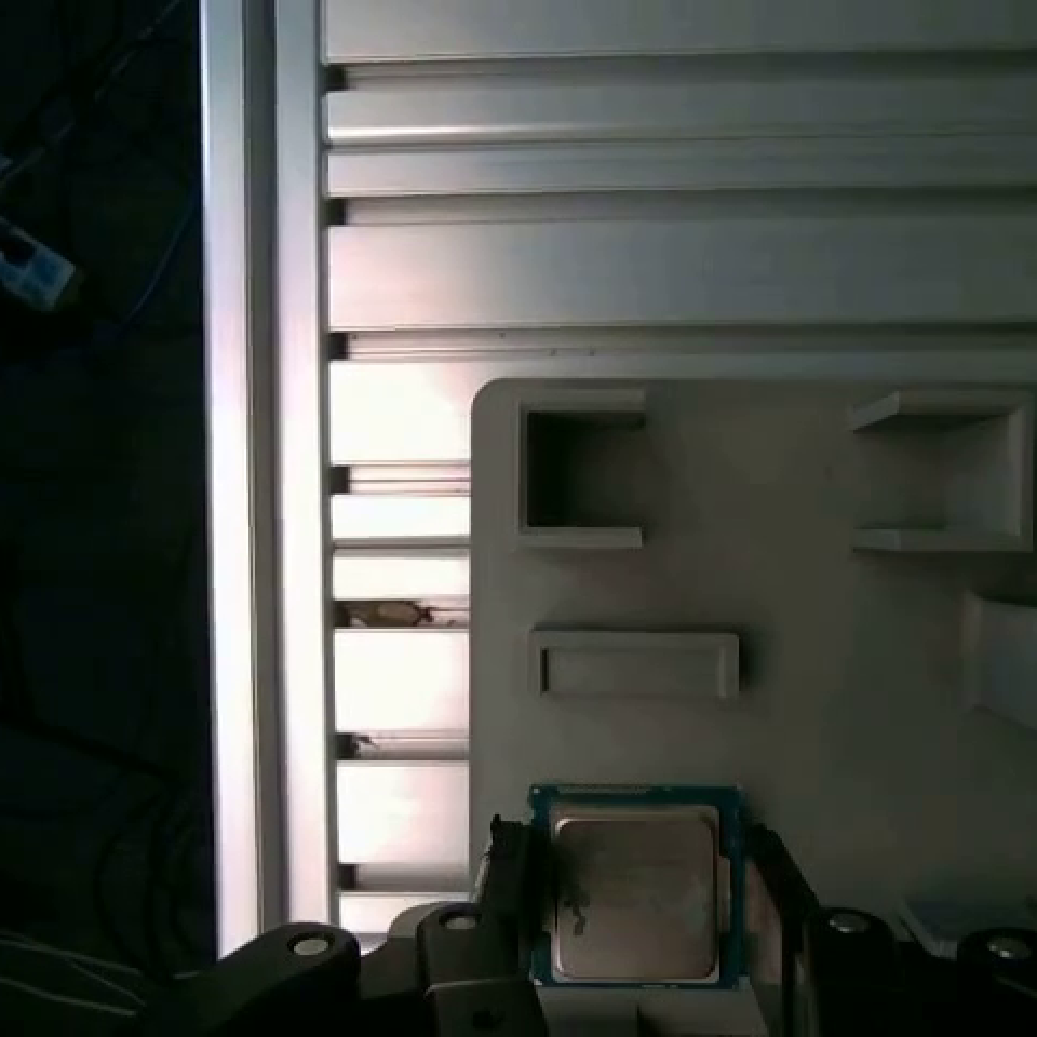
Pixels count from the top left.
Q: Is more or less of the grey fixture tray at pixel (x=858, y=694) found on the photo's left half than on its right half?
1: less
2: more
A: 1: less
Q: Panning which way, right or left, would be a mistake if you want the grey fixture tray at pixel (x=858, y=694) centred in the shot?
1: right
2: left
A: 2: left
